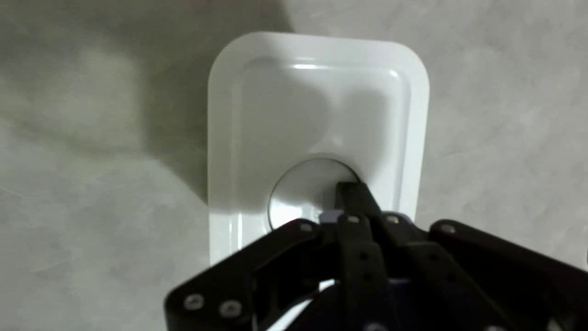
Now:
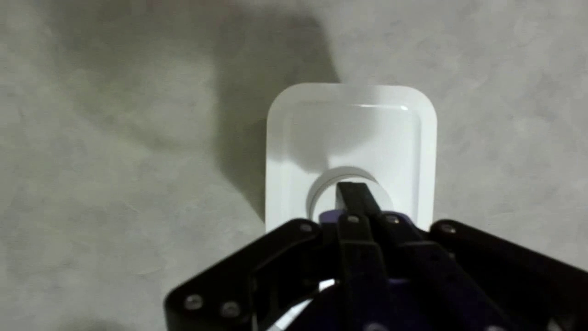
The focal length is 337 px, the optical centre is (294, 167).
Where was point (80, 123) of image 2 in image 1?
out of view
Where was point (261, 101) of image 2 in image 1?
[169, 44]
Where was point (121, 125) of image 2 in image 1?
out of view
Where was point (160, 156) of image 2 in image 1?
[39, 121]
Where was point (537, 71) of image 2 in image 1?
out of view
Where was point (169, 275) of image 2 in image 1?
[77, 268]
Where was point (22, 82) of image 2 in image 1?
out of view
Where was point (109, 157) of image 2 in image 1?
out of view
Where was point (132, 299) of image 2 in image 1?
[33, 301]
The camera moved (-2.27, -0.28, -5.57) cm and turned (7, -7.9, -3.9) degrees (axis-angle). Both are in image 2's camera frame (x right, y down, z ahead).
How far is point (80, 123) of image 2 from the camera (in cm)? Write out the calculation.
Same point in image 1: out of view, so can't triangulate
Estimated depth: about 34.7 cm
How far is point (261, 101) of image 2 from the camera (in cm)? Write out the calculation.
Same point in image 1: (169, 44)
Lens distortion: small
With the camera's turn undone = (169, 44) rotated by (-7, 7.9, 3.9) degrees = (230, 87)
Disparity in x = 230 - 261 = -31 px
Pixels from centre = 230 - 294 = -64 px
Depth = (focal length * move right - pixels from centre * move ahead) / disparity = (337 * (-2.27) - (-64) * (-5.57)) / (-31) = (-764.99 - 356.48) / (-31) = -1121.47 / (-31) = 36.2 cm
